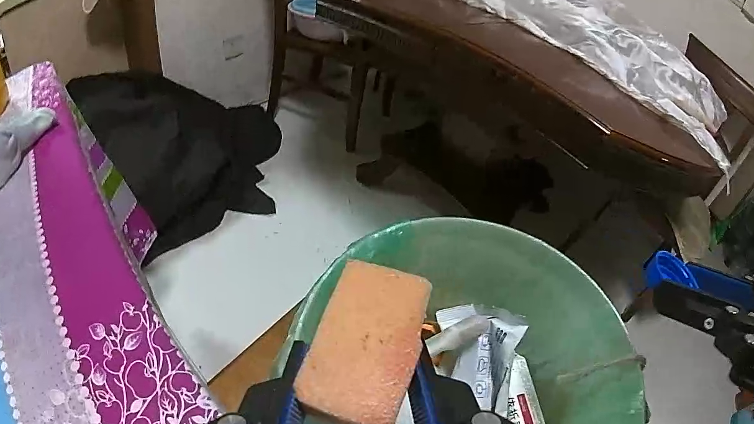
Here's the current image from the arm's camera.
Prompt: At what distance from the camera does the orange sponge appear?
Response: 0.097 m

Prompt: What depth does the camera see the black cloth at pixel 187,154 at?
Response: 1.113 m

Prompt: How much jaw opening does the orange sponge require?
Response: 0.029 m

